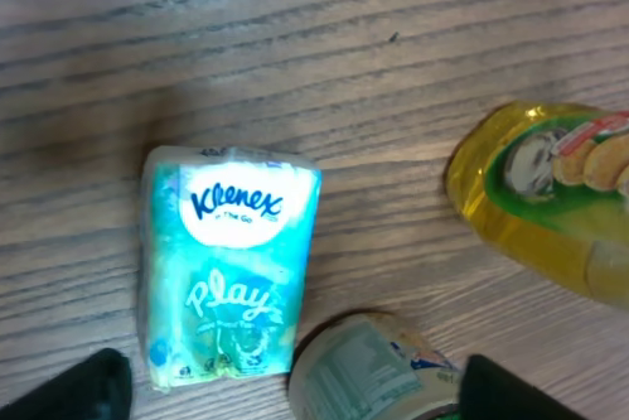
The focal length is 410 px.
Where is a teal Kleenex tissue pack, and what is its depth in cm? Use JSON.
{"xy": [230, 265], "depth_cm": 12.0}
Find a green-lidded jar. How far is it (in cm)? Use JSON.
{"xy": [373, 394], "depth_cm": 13.7}
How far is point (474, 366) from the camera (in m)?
0.090
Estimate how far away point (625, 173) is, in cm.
11.3
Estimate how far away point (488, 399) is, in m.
0.083
